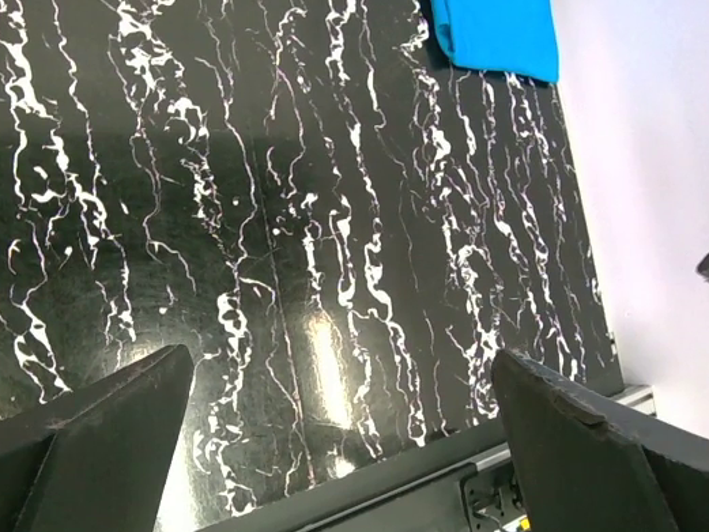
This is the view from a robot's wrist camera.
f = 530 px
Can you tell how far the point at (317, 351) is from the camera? The point at (317, 351) sits about 53.8 centimetres away.
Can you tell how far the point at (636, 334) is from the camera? The point at (636, 334) sits about 82.2 centimetres away.
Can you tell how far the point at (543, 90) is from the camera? The point at (543, 90) sits about 80.0 centimetres away.
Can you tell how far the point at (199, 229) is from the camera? The point at (199, 229) sits about 49.6 centimetres away.
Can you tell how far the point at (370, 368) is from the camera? The point at (370, 368) sits about 56.7 centimetres away.
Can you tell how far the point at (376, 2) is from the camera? The point at (376, 2) sits about 65.7 centimetres away.
